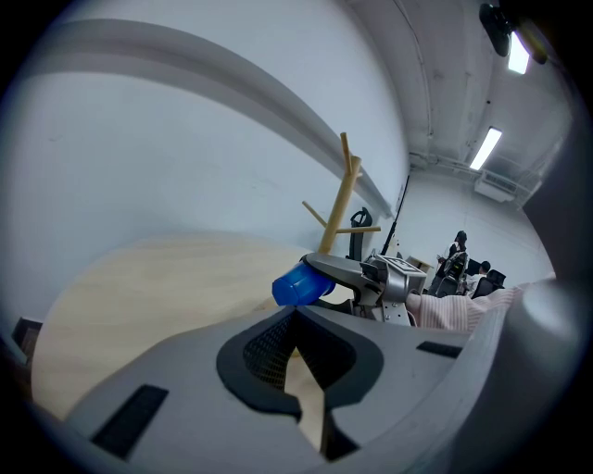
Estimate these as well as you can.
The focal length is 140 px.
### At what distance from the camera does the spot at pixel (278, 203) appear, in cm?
85.7 centimetres.

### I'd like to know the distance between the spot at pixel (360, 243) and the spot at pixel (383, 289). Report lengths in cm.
115.0 centimetres.

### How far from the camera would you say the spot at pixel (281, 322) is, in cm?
8.2 centimetres.

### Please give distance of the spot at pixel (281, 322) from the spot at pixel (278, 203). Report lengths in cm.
81.8 centimetres.

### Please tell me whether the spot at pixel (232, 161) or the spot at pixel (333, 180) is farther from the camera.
The spot at pixel (333, 180).

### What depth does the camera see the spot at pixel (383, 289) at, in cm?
14.6 centimetres.

